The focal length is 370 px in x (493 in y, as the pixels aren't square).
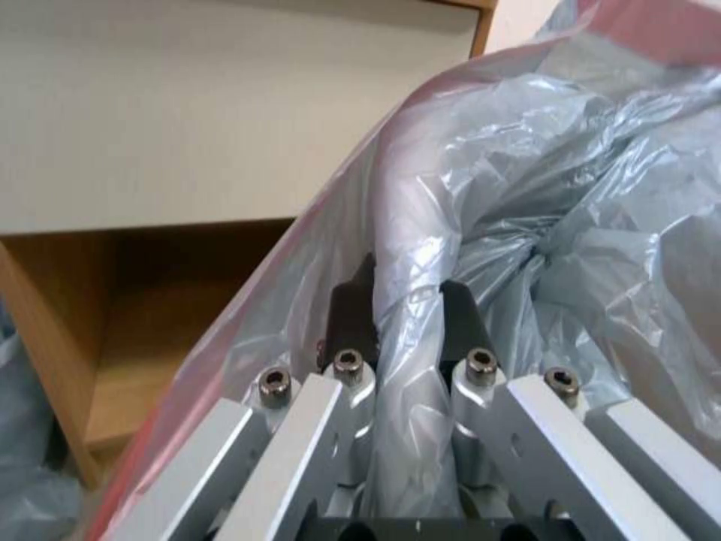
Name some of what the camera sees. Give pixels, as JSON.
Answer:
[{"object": "garbage bag", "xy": [562, 188]}]

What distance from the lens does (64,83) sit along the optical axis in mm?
227

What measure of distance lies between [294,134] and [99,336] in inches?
13.74

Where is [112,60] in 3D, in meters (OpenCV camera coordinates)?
(-0.159, -0.100, 0.230)

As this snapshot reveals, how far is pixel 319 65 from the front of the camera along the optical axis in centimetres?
27.5

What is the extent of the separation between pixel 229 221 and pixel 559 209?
25.7 centimetres

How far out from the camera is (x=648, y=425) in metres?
0.074

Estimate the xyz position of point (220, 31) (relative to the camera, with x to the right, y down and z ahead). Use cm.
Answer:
(-9.4, -11.9, 24.1)

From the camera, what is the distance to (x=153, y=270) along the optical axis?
56.6cm

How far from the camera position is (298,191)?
32.5cm

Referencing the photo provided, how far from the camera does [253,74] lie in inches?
10.34

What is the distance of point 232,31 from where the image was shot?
0.802ft

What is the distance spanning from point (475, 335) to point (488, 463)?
0.026m

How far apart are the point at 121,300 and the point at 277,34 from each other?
1.375 ft

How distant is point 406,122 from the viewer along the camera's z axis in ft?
0.429

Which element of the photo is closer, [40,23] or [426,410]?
[426,410]

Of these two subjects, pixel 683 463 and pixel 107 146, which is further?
pixel 107 146

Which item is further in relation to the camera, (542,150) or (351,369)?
(542,150)
